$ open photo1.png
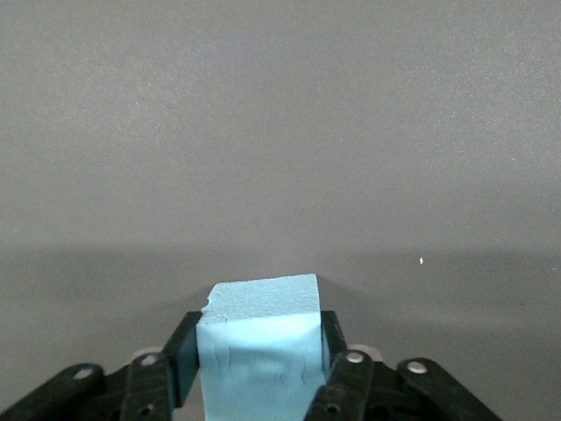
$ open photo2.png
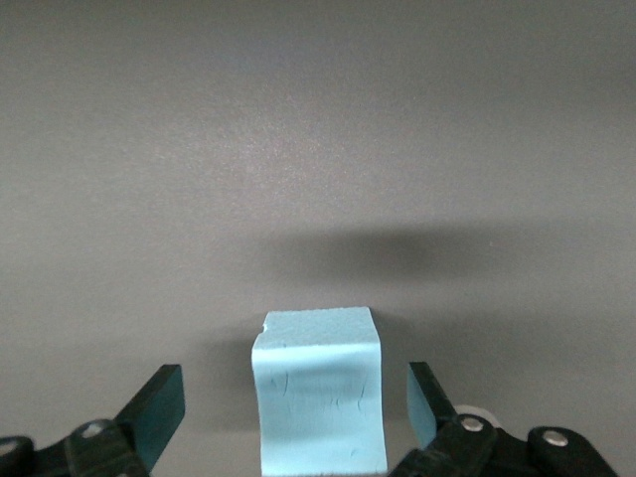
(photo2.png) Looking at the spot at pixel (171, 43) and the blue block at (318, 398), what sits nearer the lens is the blue block at (318, 398).
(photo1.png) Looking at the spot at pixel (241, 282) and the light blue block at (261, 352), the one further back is the spot at pixel (241, 282).
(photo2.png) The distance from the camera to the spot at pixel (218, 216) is 212 millimeters.
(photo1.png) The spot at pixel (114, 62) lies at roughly 187 millimeters from the camera.
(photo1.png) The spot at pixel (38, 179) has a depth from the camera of 196 millimeters.
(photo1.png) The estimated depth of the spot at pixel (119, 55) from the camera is 187 millimeters.
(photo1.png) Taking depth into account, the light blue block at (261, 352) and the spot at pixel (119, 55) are 173 millimeters apart.
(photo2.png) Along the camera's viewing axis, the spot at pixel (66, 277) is 218 millimeters out.
